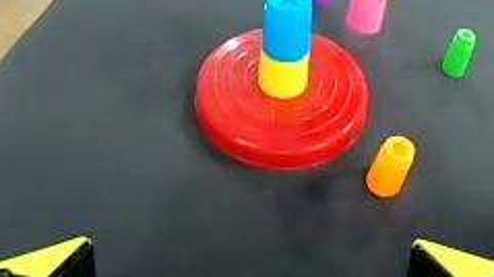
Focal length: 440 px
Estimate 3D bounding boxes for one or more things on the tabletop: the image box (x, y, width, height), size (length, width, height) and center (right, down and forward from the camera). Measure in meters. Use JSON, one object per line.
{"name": "orange cup", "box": [366, 136, 49, 62], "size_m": [0.029, 0.029, 0.051], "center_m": [0.121, 0.029, 0.354]}

